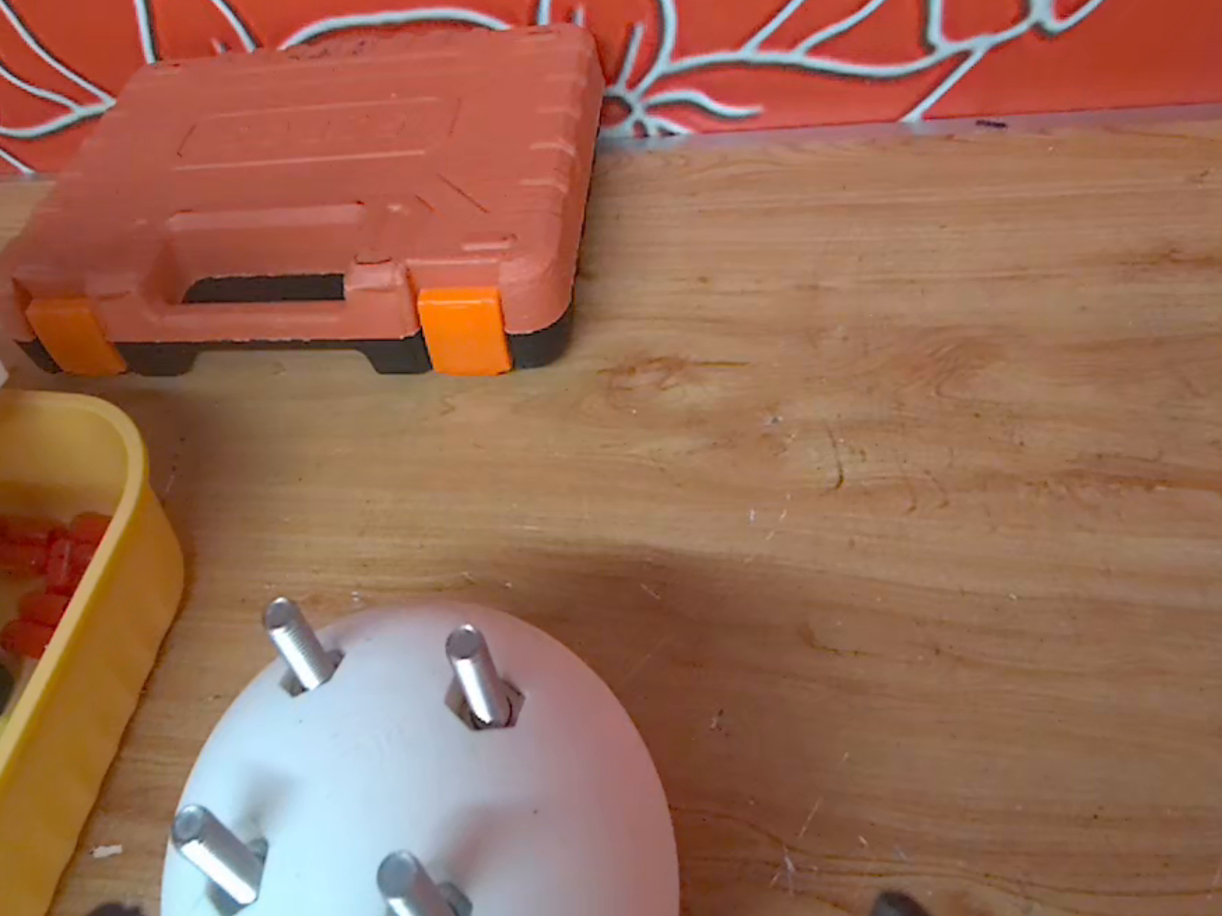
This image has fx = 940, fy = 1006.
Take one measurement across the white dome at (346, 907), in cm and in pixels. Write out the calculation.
Actual size ~ 10.6 cm
Opposite edges: (160, 906), (678, 911)
Size in the image = sqrt((678 - 160)**2 + (911 - 906)**2) = 518 px
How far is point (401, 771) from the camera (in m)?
0.184
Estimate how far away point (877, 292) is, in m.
0.410
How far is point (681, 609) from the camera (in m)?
0.327
